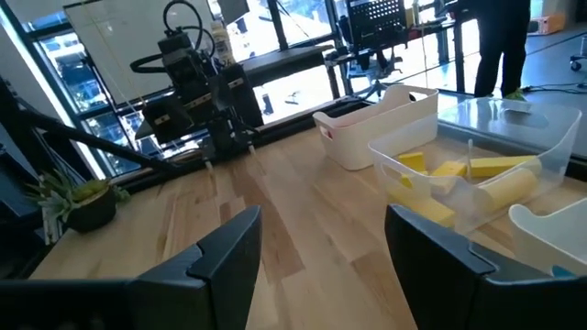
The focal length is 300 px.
> what's the real distance the spot at pixel (x=260, y=44) to the spot at pixel (x=298, y=243)
1) 477.2 cm
2) 319.6 cm
2) 319.6 cm
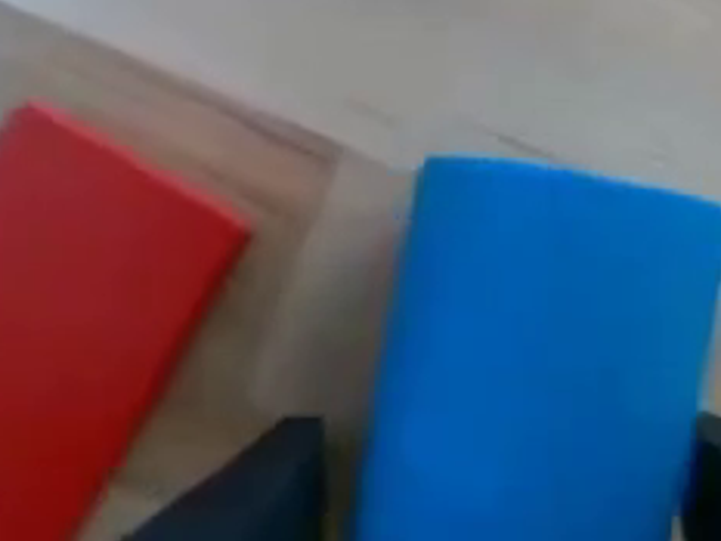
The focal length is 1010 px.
> what's the real distance the spot at pixel (x=249, y=63) to the spot at pixel (x=608, y=295)
1) 3.1 cm
2) 4.9 cm
2) 4.9 cm
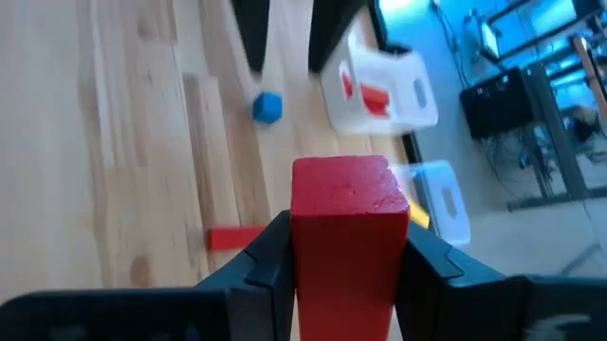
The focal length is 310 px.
> what's the real distance the spot at pixel (x=514, y=86) to the spot at pixel (x=449, y=308)
1) 299.7 cm
2) 426.0 cm
3) 148.3 cm
4) 210.8 cm
1) 299.7 cm
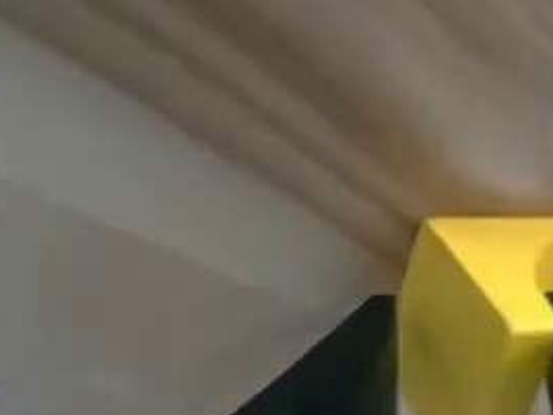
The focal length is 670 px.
> what's the real distance the spot at pixel (x=139, y=261) to the spot at pixel (x=174, y=405)
1) 6.4 cm
2) 4.3 cm
3) 2.9 cm
3) 2.9 cm
